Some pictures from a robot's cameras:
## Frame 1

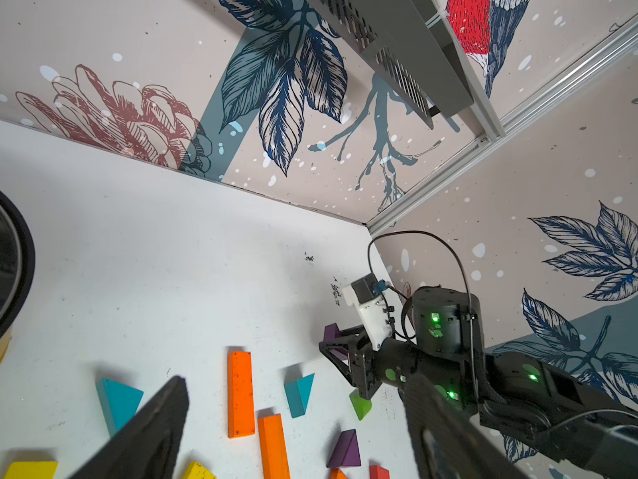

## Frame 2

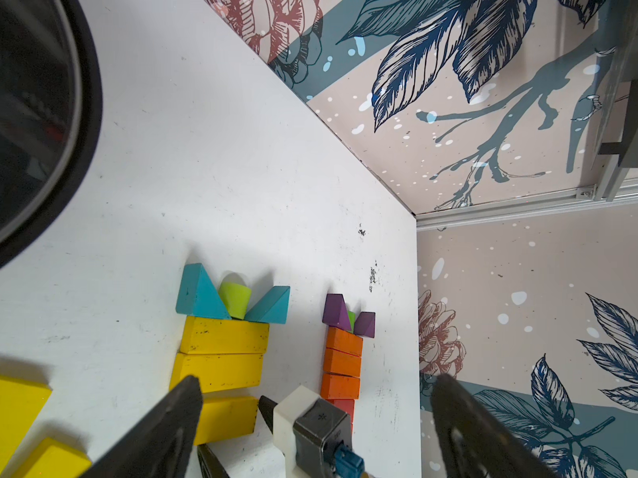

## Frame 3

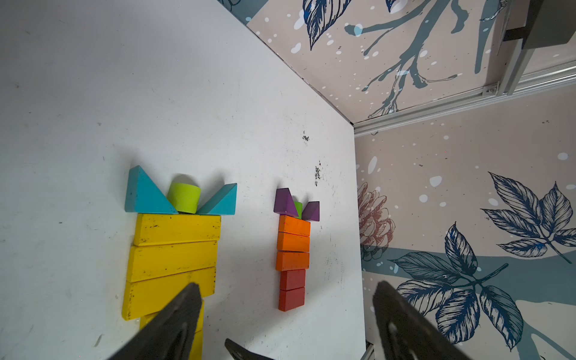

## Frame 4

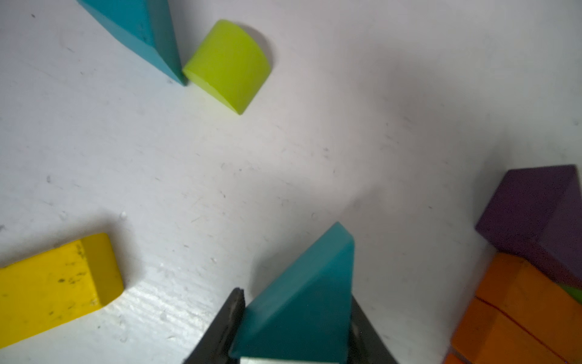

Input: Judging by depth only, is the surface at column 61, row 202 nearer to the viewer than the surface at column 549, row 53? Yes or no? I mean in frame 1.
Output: yes
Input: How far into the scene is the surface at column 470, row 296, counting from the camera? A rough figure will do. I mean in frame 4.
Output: The surface at column 470, row 296 is at a depth of 12cm.
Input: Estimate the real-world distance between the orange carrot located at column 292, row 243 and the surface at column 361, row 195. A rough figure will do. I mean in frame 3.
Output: The distance of the orange carrot located at column 292, row 243 from the surface at column 361, row 195 is about 49cm.
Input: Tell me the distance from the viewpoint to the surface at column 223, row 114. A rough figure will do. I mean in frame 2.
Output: The estimated depth of the surface at column 223, row 114 from the camera is 30cm.
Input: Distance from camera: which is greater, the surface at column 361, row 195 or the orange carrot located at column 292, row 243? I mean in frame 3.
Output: Of the pair the surface at column 361, row 195 and the orange carrot located at column 292, row 243, the one farther out is the surface at column 361, row 195.
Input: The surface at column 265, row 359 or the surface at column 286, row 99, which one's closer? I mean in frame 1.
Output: Of the surface at column 286, row 99 and the surface at column 265, row 359, the lower depth value goes to the surface at column 265, row 359.
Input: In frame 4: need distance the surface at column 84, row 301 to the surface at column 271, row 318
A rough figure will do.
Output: Measured point to point, the surface at column 84, row 301 and the surface at column 271, row 318 are 8cm apart.
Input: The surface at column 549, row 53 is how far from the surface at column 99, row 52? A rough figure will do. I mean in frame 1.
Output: The vector from the surface at column 99, row 52 to the surface at column 549, row 53 has a length of 83cm.
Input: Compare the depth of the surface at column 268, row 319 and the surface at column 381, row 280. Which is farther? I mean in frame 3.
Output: Between the surface at column 268, row 319 and the surface at column 381, row 280, the greater distance from the camera belongs to the surface at column 381, row 280.
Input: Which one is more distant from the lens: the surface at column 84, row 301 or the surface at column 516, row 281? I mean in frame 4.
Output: When the surface at column 84, row 301 and the surface at column 516, row 281 are compared by camera distance, the farther is the surface at column 516, row 281.
